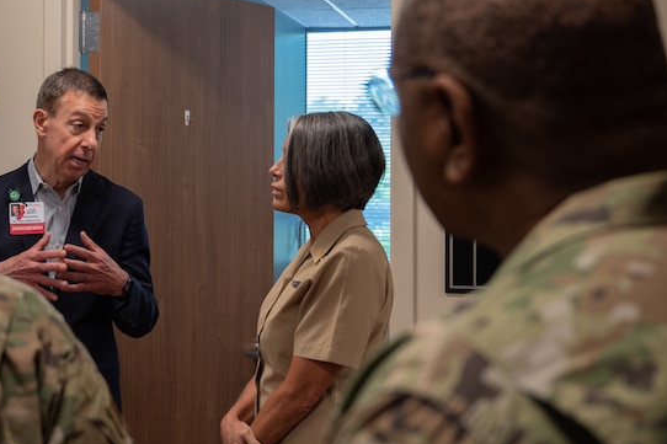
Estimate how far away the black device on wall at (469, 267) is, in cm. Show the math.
Edges: (448, 233), (448, 294)
True span ≈ 16.9 cm
Apparent span = 294 − 233 = 61 px
Focal length ≈ 1030 px
Depth = focal length × true span / apparent span = 1030 × 16.9 / 61 = 285.4 cm
